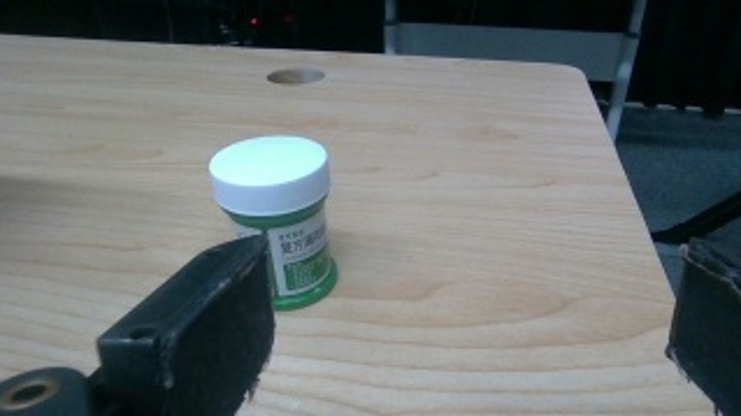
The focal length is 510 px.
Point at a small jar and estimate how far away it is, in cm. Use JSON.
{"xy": [270, 170], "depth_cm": 17.0}
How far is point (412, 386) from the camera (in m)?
0.16
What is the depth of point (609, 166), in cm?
29.8
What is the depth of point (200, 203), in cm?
25.6
